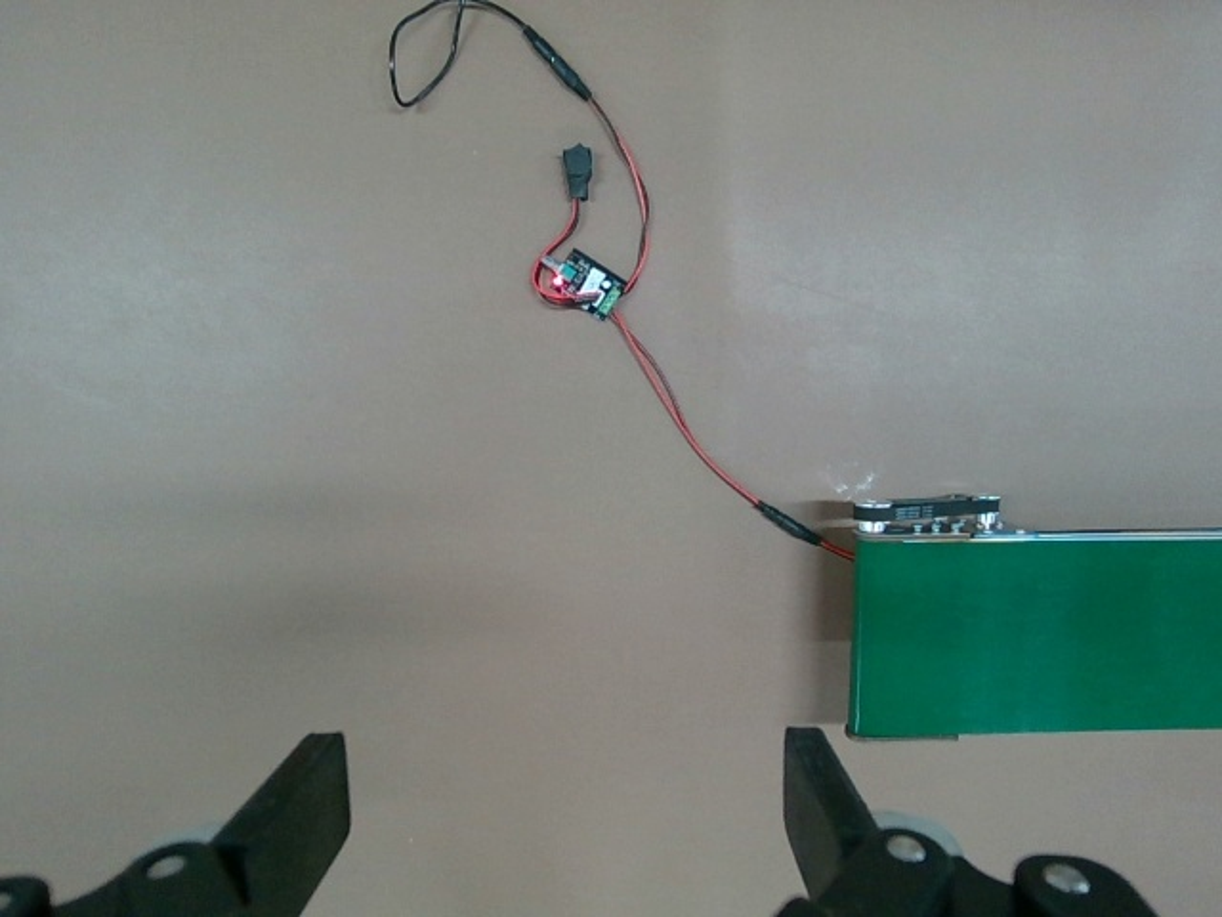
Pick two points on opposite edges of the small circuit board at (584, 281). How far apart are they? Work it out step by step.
Physical span ≈ 5.5 cm
Opposite edges: (554, 262), (615, 302)
Span in the image = √((615 - 554)² + (302 - 262)²) = 73 px
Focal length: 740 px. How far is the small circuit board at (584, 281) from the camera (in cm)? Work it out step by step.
Depth = focal length · physical span / span in the image = 740 · 5.5 / 73 = 55.8 cm
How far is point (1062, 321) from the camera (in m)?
0.585
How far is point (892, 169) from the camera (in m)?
0.566
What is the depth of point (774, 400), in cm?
58.5
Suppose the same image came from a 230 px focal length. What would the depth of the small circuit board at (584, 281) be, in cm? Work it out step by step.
Depth = focal length · physical span / span in the image = 230 · 5.5 / 73 = 17.3 cm
